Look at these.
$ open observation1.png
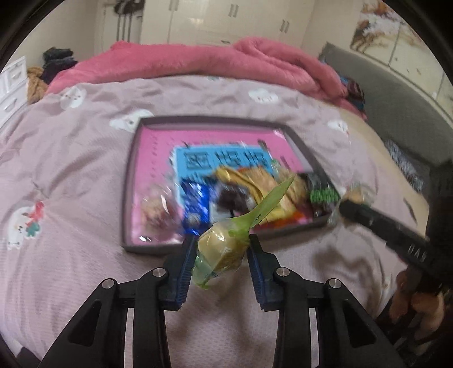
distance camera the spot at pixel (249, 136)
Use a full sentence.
Looking through the camera, the spot at pixel (249, 136) is about 32.8 centimetres away.

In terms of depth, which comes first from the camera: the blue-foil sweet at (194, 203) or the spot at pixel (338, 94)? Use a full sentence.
The blue-foil sweet at (194, 203) and the spot at pixel (338, 94) differ in depth, and the closer of them is the blue-foil sweet at (194, 203).

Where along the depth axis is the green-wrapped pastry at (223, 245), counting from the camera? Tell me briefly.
The green-wrapped pastry at (223, 245) sits 9.8 centimetres from the camera.

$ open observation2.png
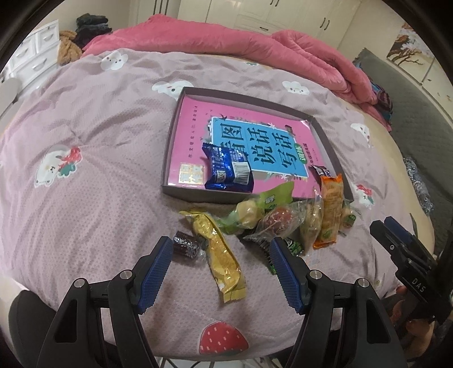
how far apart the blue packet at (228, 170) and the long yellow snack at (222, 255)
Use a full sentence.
The distance separating the blue packet at (228, 170) and the long yellow snack at (222, 255) is roughly 9.9 centimetres.

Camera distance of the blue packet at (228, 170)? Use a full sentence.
The distance between the lens and the blue packet at (228, 170) is 21.0 centimetres.

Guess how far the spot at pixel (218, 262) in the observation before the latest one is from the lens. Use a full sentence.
Measured from the camera, the spot at pixel (218, 262) in the observation before the latest one is 9.8 centimetres away.

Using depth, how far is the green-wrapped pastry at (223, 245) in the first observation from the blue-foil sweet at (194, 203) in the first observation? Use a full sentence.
A string stretched from the green-wrapped pastry at (223, 245) in the first observation to the blue-foil sweet at (194, 203) in the first observation would measure 9.2 centimetres.

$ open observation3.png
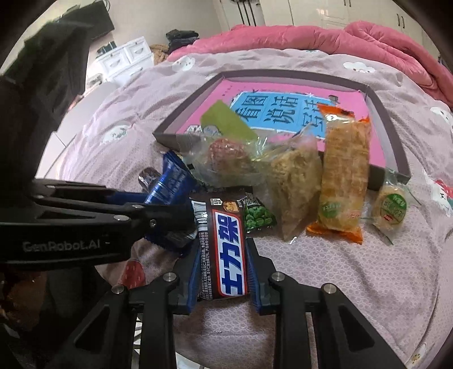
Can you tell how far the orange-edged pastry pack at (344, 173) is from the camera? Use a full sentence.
The estimated depth of the orange-edged pastry pack at (344, 173) from the camera is 10.0 centimetres.

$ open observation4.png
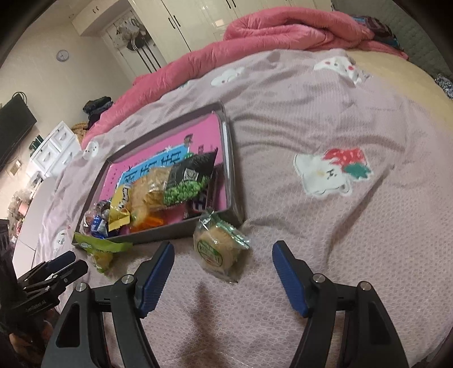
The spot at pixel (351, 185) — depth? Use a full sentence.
The spot at pixel (351, 185) has a depth from the camera of 13.2 centimetres.

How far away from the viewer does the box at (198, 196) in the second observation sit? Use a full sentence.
From the lens, the box at (198, 196) in the second observation is about 19.3 centimetres away.

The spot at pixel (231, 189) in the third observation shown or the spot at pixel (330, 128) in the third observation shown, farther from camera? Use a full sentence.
Between the spot at pixel (231, 189) in the third observation shown and the spot at pixel (330, 128) in the third observation shown, the greater distance from the camera belongs to the spot at pixel (231, 189) in the third observation shown.

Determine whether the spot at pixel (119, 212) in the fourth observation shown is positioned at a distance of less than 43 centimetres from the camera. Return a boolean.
true

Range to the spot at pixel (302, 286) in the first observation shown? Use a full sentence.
From where the picture was taken, the spot at pixel (302, 286) in the first observation shown is about 6.5 centimetres away.

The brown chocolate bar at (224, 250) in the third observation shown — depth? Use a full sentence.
The camera's distance to the brown chocolate bar at (224, 250) in the third observation shown comes out to 10.2 centimetres.

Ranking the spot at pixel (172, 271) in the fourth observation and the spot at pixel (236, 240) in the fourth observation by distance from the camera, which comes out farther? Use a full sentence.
Measured from the camera, the farther of the spot at pixel (172, 271) in the fourth observation and the spot at pixel (236, 240) in the fourth observation is the spot at pixel (172, 271) in the fourth observation.

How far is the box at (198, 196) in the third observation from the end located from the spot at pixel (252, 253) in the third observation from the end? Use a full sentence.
distance from the box at (198, 196) in the third observation from the end to the spot at pixel (252, 253) in the third observation from the end is roughly 9.2 centimetres

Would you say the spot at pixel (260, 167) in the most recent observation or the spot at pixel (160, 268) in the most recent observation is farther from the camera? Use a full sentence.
Comparing the spot at pixel (160, 268) in the most recent observation and the spot at pixel (260, 167) in the most recent observation, the more distant object is the spot at pixel (260, 167) in the most recent observation.

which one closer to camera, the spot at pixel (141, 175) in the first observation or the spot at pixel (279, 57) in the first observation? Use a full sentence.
Comparing how far the spot at pixel (141, 175) in the first observation and the spot at pixel (279, 57) in the first observation are from the camera, the nearer is the spot at pixel (141, 175) in the first observation.

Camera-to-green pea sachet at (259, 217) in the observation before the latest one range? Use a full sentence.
The green pea sachet at (259, 217) in the observation before the latest one sits 13.1 centimetres from the camera.

